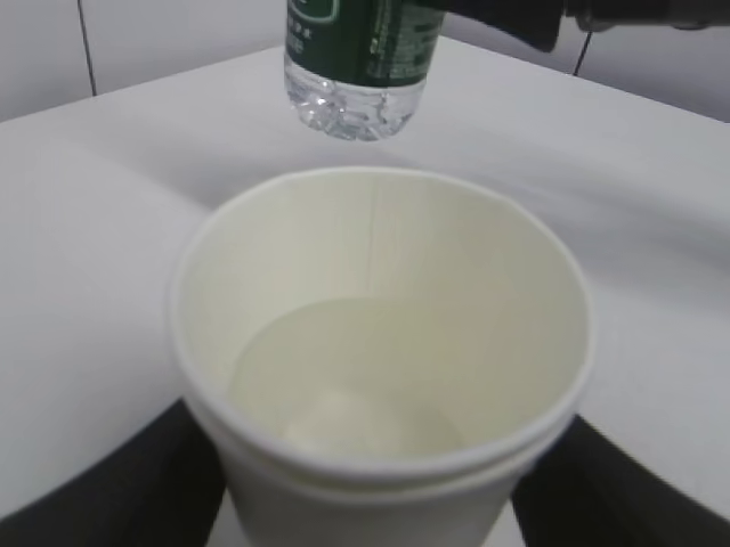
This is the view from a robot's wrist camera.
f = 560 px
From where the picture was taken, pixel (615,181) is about forty centimetres away.
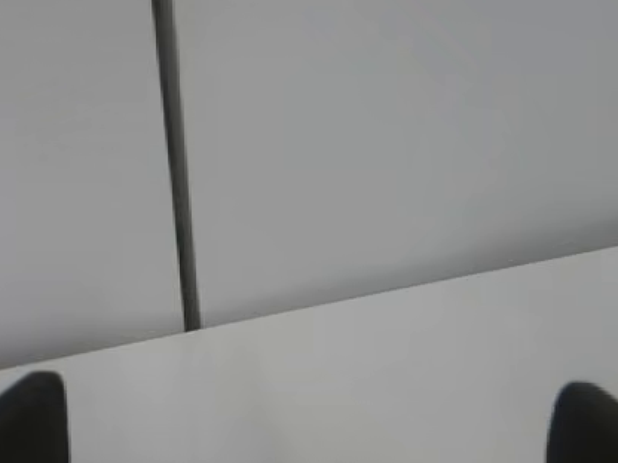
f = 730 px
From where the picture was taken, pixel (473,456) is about thirty-one centimetres away.
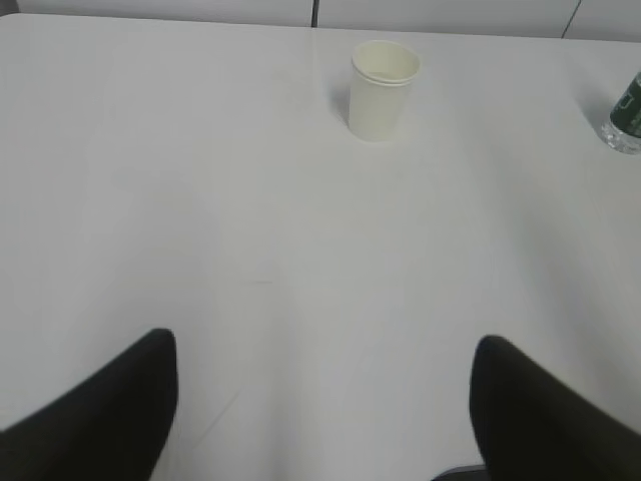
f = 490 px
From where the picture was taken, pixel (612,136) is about fifty-seven centimetres away.
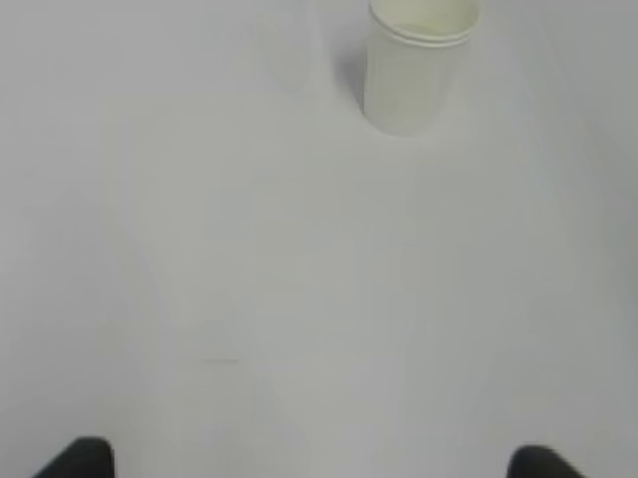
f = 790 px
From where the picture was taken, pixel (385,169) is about fifty-two centimetres away.
